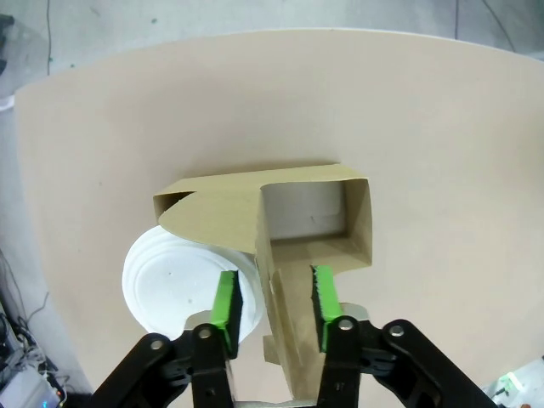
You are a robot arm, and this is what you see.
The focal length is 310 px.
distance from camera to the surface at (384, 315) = 37.7 cm.
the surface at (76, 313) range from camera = 36.0 cm.
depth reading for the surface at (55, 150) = 31.0 cm.
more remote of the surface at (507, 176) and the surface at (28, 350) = The surface at (28, 350).
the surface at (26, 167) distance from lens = 31.1 cm.
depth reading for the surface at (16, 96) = 28.7 cm.
